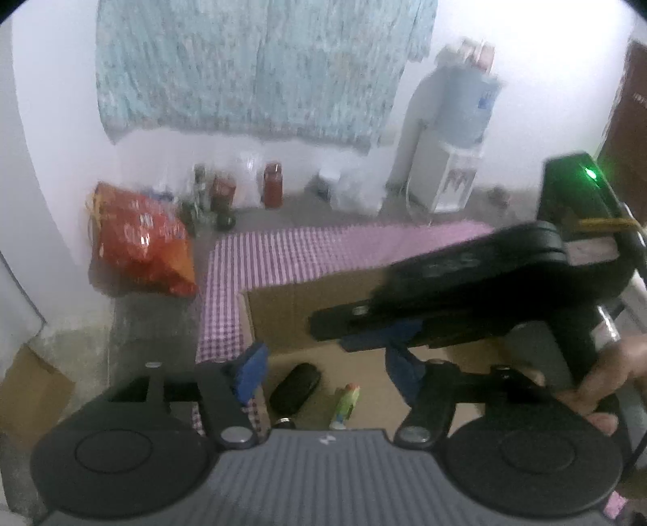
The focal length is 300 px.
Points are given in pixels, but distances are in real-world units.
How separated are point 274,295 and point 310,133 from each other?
1.17m

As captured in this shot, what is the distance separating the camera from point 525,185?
1832 millimetres

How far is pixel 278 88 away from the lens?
1.07 metres

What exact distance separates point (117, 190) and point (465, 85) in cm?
143.1

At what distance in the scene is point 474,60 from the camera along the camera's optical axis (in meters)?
1.00

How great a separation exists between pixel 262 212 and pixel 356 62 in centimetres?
80.1

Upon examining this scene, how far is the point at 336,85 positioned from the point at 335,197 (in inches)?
20.88

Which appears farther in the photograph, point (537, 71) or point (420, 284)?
point (537, 71)

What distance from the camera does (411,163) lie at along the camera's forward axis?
147.9 centimetres

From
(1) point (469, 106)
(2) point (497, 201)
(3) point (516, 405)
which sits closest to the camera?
(3) point (516, 405)

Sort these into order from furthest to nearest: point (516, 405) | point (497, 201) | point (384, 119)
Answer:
point (497, 201)
point (384, 119)
point (516, 405)

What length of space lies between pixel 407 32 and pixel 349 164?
2.369ft

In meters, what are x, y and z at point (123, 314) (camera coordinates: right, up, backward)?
(-0.696, -0.144, -0.863)

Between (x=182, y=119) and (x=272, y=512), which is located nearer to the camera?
(x=272, y=512)

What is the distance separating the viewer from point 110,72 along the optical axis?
728mm

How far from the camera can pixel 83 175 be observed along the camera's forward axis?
0.71 metres

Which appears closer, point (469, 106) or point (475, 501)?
point (475, 501)

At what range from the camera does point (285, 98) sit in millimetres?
1105

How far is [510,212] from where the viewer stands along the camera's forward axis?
5.304 ft

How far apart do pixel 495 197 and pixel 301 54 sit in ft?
4.63

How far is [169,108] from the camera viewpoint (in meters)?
0.96

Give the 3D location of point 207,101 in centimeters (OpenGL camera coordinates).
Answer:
(-47.9, 67.7, -100.4)

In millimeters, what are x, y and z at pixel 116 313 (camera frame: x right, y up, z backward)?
(-727, -144, -857)
